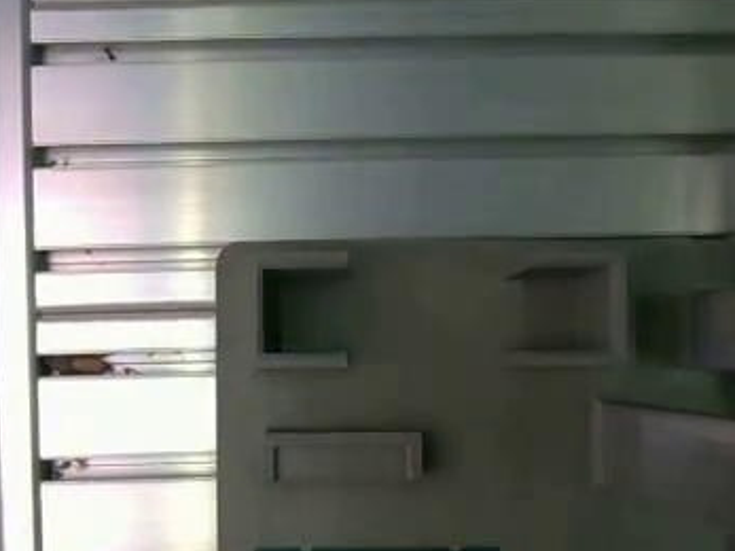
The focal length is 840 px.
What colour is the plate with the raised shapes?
The plate is dark grey.
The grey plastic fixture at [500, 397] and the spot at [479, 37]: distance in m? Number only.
0.140
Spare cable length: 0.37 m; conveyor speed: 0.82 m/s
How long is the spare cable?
0.37 m
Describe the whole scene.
A slotted metal surface with long horizontal grooves fills the top and left of the view. A dark grey plate with raised bracket-like shapes covers much of the lower right. Bright light reflects off the left side, and small bits of debris sit in some of the grooves.
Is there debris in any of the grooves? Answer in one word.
Yes
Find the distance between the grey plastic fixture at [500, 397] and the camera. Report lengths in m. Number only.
0.316
